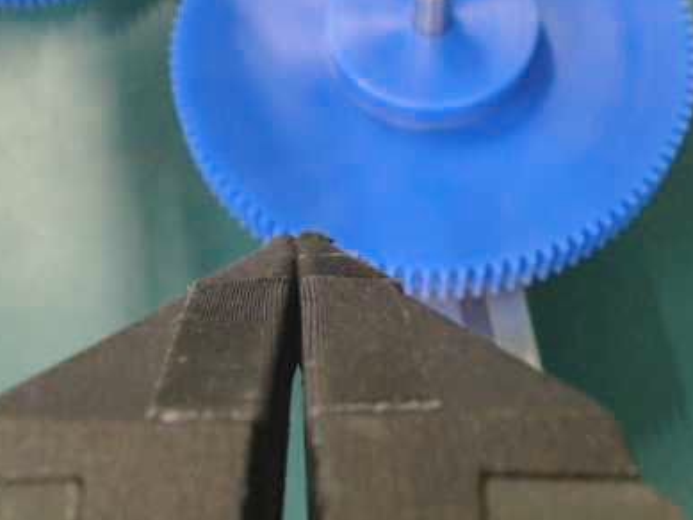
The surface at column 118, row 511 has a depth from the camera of 3.3 in.
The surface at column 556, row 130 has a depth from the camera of 12.7 in.
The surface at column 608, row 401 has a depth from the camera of 13.6 in.
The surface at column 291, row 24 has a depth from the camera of 13.3 in.
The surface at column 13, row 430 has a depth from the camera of 3.6 in.
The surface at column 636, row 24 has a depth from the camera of 13.2 in.
